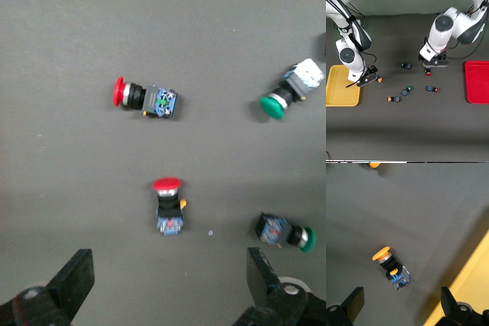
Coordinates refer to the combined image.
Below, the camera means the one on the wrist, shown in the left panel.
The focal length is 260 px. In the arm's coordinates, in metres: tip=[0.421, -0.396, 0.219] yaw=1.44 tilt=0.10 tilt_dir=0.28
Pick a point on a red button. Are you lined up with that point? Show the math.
Red button: pixel (167, 204)
Where the gripper would land: (173, 185)
Offset right in the image: about -0.010 m
Offset up in the image: about -0.025 m
Image right, in the arm's axes = (cos(yaw), sin(yaw)) = (cos(1.44), sin(1.44)) = (0.130, 0.991)
Image up, in the arm's axes = (-sin(yaw), cos(yaw)) = (-0.991, 0.130)
Move = offset right * image right + offset up * image up = -0.010 * (0.130, 0.991) + (-0.025) * (-0.991, 0.130) = (0.023, -0.013) m
New position = tip + move = (0.421, -0.396) + (0.023, -0.013) = (0.444, -0.409) m
Distance to move = sqrt(0.023^2 + (-0.013)^2) = 0.026 m
Lined up (within 0.02 m)? 0.026 >= 0.02, so no
